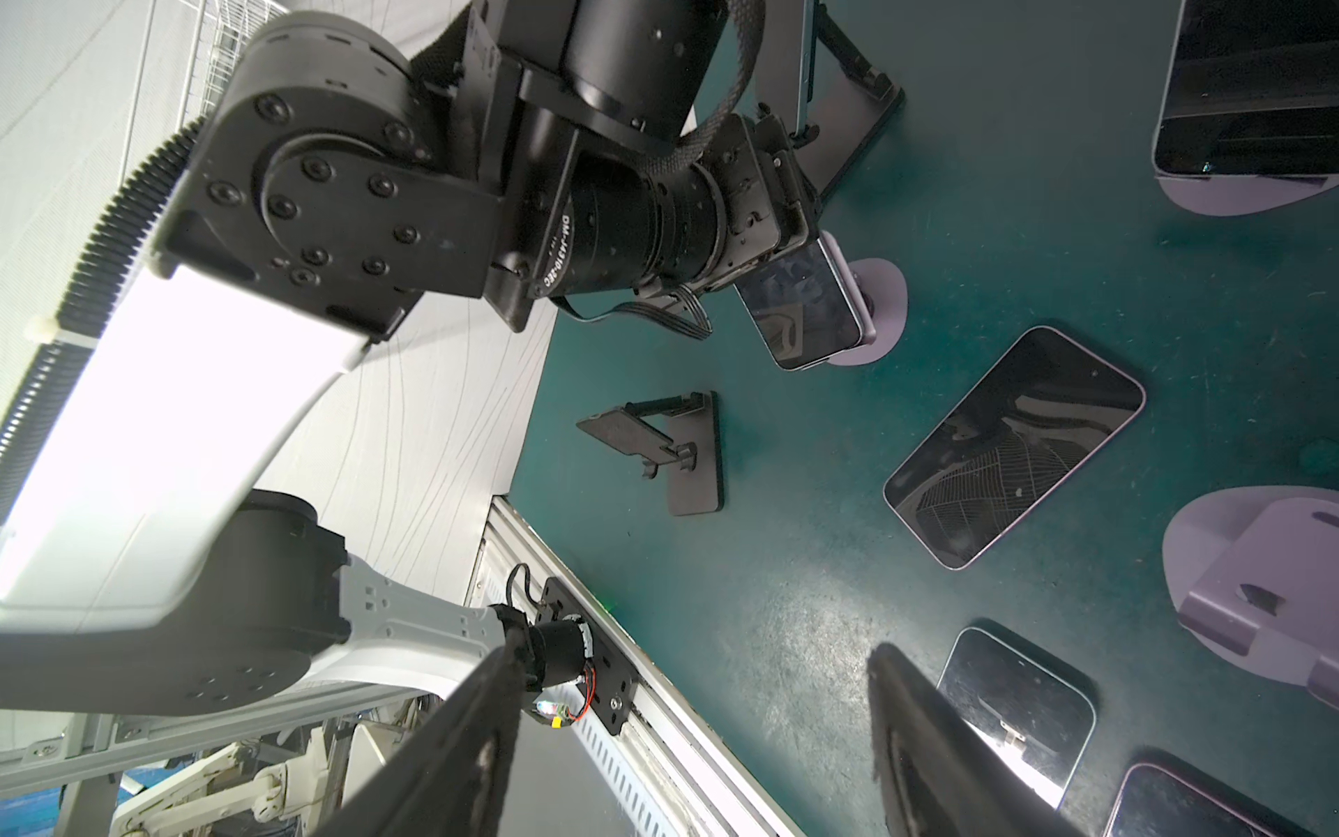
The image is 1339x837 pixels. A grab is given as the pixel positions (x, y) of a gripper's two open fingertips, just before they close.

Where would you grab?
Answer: [[621, 456], [623, 400]]

